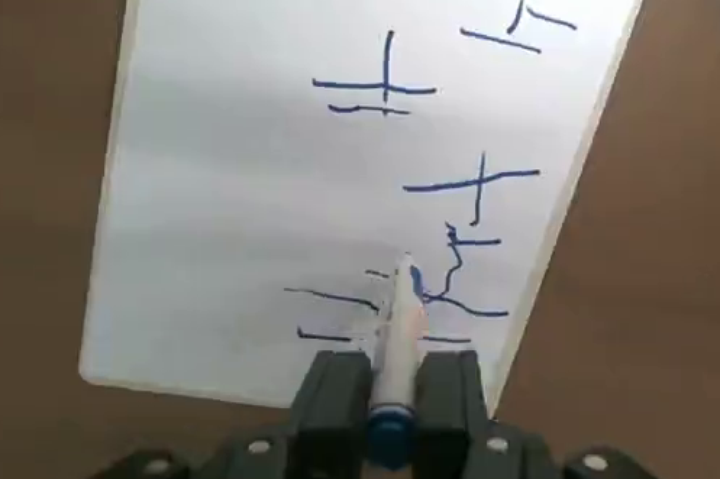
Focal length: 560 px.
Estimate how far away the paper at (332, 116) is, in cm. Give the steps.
Actual span ~ 22.0 cm
Opposite edges: (118, 87), (586, 151)
Span in the image = sqrt((586 - 118)**2 + (151 - 87)**2) = 472 px
Distance from the camera = focal length * actual span / span in the image = 560 * 22.0 / 472 = 26.1 cm
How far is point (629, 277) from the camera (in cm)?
31.5
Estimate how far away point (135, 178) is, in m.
0.254
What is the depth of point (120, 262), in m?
0.264
